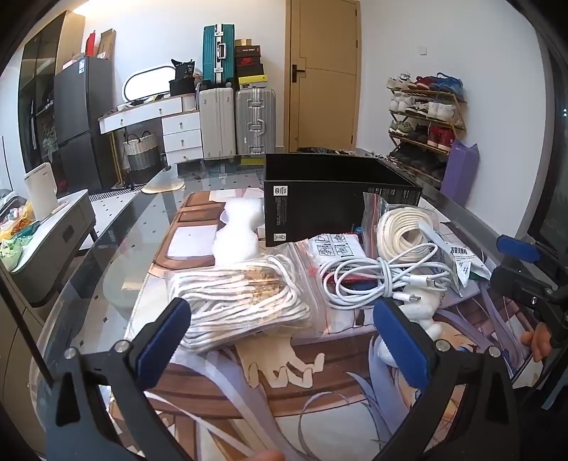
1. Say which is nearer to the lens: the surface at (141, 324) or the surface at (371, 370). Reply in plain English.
The surface at (141, 324) and the surface at (371, 370) differ in depth, and the closer of them is the surface at (371, 370).
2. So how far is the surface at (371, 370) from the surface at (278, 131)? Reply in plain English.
The actual distance between the surface at (371, 370) and the surface at (278, 131) is close to 244.9 cm.
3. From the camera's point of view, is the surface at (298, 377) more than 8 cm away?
Yes
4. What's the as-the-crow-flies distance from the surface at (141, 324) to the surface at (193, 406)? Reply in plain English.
The surface at (141, 324) and the surface at (193, 406) sit about 8.2 cm from each other.
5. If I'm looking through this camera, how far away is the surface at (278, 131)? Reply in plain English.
Looking through the camera, the surface at (278, 131) is about 222.0 cm away.
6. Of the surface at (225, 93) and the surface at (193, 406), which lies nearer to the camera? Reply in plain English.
In the depth comparison of the surface at (225, 93) and the surface at (193, 406), the closer one is the surface at (193, 406).
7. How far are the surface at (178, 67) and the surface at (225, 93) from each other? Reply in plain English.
The direct distance between the surface at (178, 67) and the surface at (225, 93) works out to 51.9 cm.
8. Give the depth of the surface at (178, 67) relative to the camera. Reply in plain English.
The depth at the surface at (178, 67) is 127.2 cm.
